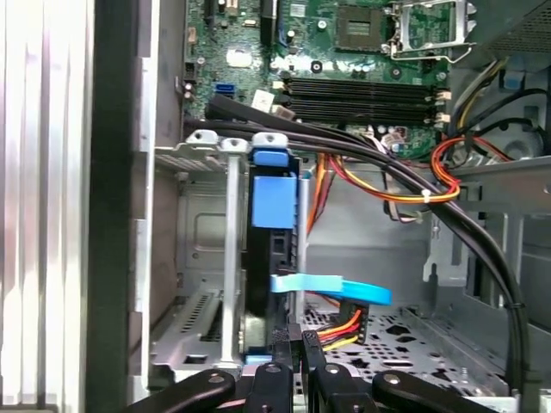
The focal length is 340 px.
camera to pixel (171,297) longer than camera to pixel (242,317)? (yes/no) Yes.
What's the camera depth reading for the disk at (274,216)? 6.8in.
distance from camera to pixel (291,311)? 7.3in.
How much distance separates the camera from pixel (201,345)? 7.9in.
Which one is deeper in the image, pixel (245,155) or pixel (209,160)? Pixel (209,160).
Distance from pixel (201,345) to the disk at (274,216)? 3.7in.
